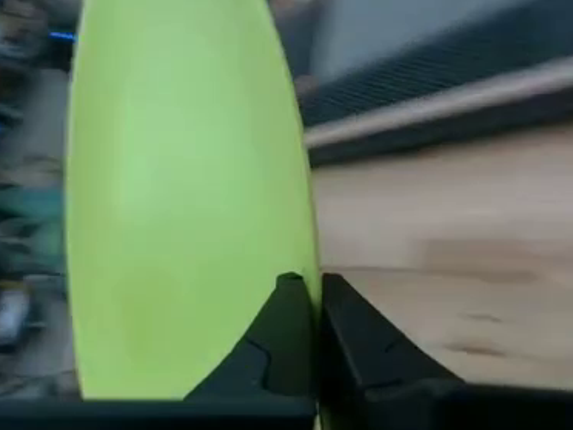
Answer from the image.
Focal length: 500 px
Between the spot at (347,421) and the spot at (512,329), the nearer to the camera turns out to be the spot at (347,421).
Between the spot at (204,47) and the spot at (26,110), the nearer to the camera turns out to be the spot at (204,47).
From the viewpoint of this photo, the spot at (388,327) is 80 mm away.
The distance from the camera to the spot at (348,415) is 67 mm.
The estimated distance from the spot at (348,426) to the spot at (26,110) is 4397 mm.
